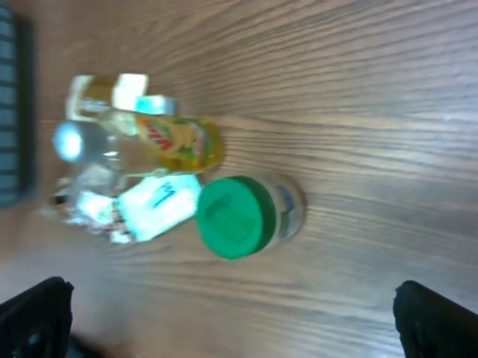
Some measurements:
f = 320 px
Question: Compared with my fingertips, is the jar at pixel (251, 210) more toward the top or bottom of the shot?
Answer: The jar at pixel (251, 210) is closer to the top edge than the fingertips.

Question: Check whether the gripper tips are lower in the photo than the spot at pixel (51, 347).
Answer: No.

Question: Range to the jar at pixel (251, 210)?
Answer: Somewhere near 24.4 cm.

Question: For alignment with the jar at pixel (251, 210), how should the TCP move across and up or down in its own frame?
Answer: It's 0.7 cm right and 5.3 cm down in the gripper's frame.

